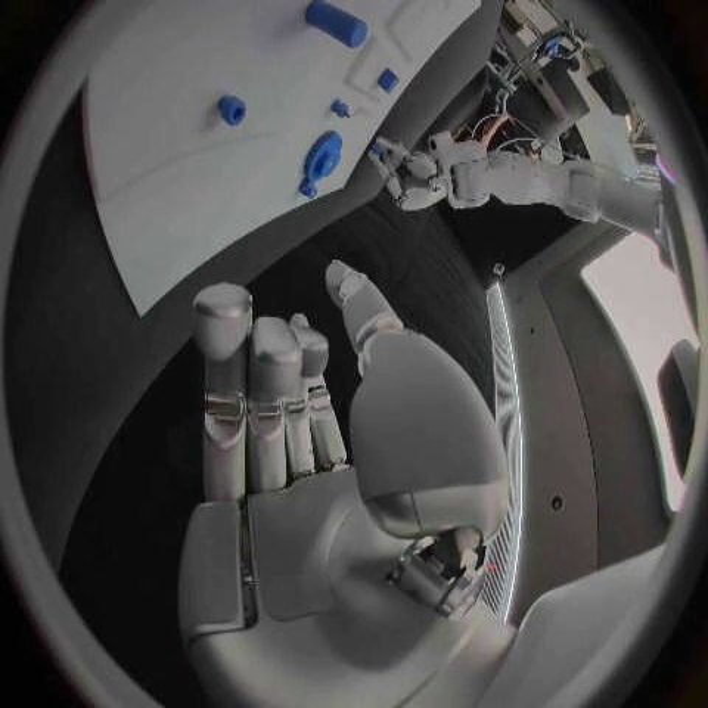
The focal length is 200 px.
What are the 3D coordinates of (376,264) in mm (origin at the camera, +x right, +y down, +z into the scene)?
(161, -407, 1105)

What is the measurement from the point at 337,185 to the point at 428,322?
1061mm

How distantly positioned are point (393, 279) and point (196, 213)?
3.719ft

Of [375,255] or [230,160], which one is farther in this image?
[375,255]

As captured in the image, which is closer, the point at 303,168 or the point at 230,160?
the point at 230,160

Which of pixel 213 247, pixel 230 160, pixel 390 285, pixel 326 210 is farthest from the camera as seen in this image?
pixel 390 285

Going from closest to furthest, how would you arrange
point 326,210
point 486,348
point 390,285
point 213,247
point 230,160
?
point 230,160 → point 213,247 → point 326,210 → point 390,285 → point 486,348

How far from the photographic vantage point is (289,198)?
23.2cm

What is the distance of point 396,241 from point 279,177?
1.305m

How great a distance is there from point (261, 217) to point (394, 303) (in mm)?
954

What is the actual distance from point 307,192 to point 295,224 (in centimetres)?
11.2

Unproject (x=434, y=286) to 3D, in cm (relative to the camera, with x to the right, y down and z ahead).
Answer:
(66.4, -41.0, 143.7)

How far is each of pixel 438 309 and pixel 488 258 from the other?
174.5 cm

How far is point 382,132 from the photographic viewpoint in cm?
29.6

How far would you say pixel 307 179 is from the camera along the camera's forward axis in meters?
0.222

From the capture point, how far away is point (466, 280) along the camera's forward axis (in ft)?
6.455

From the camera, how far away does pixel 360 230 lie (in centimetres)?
111.9

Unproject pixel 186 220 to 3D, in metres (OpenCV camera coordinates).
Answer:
(-0.131, -0.085, 0.115)

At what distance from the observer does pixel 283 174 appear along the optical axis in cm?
18.5

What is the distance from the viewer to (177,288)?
16.5 centimetres

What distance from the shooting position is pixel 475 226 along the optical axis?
2.135m

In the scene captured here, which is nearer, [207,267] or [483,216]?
[207,267]

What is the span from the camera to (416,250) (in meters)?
1.464
